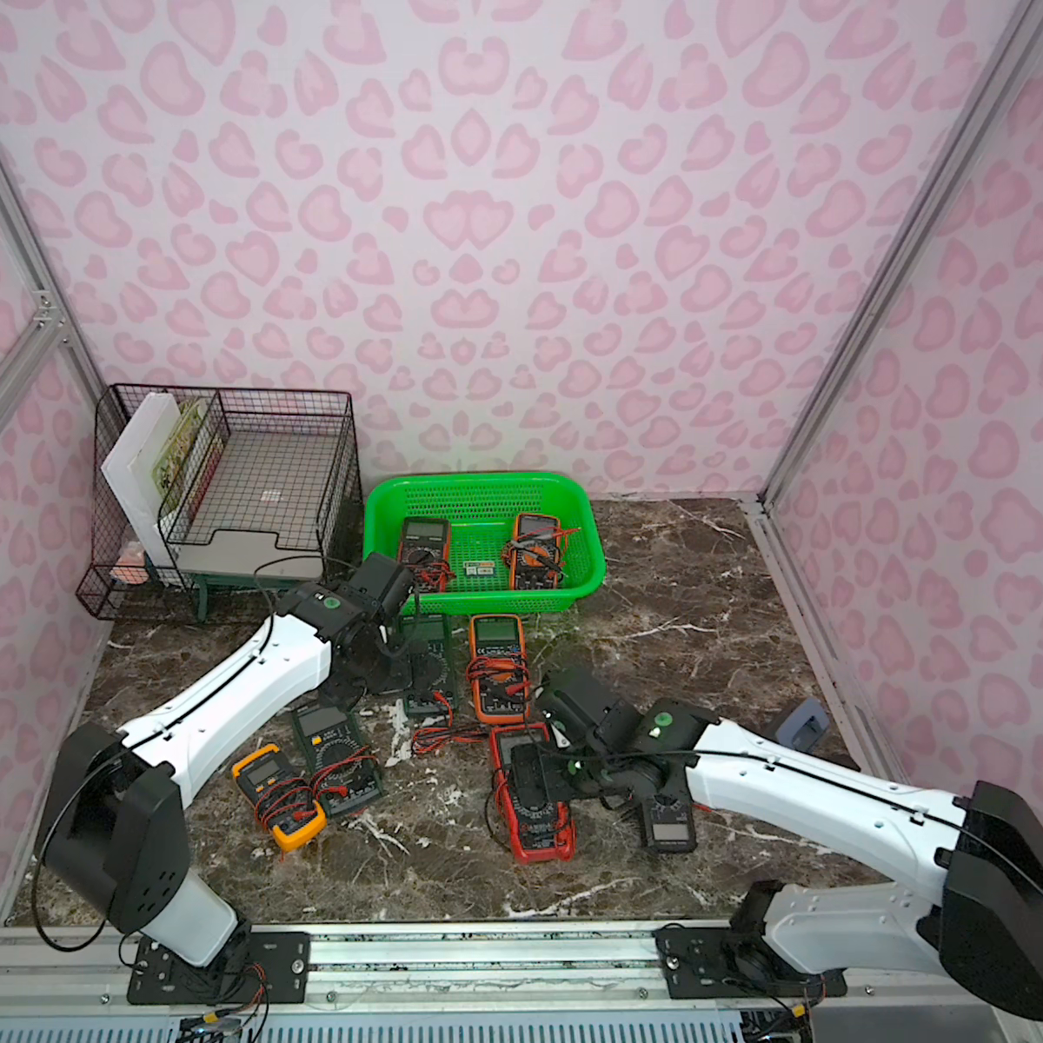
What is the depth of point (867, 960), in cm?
54.8
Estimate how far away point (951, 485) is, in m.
0.86
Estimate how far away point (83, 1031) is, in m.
0.72
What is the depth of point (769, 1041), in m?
0.72
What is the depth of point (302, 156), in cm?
83.3
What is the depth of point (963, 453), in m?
0.84
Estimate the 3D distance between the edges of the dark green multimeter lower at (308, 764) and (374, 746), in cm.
9.2
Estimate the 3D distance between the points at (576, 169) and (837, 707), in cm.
85.7
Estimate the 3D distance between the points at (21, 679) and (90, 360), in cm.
49.2
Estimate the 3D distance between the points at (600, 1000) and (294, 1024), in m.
0.34
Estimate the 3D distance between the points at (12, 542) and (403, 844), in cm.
66.7
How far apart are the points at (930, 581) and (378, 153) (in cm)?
94.3
